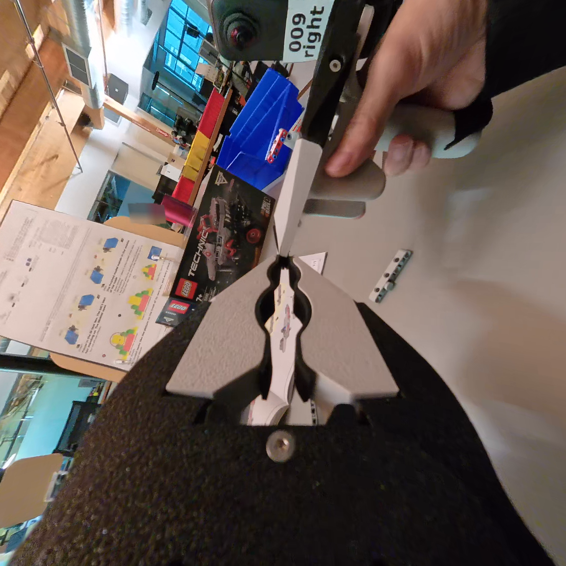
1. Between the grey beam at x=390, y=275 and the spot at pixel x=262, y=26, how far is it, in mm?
209 mm
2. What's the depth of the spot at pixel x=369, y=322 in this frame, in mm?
87 mm
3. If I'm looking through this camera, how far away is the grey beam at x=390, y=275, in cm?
21.8 cm
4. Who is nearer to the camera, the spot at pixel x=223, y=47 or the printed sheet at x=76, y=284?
the spot at pixel x=223, y=47
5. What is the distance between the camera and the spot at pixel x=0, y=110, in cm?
369.2 cm
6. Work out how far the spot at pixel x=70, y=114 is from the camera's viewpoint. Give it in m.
4.932 m
